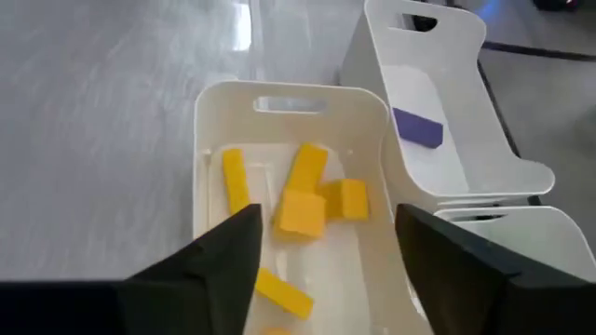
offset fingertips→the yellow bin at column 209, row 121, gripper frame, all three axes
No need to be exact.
Left: 74 millimeters, up: 9 millimeters, forward: 121 millimeters
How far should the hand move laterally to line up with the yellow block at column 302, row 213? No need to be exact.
Left: 7 millimeters
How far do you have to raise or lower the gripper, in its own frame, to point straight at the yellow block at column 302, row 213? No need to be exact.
Down: 49 millimeters
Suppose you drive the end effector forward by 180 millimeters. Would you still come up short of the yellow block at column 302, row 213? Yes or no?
No
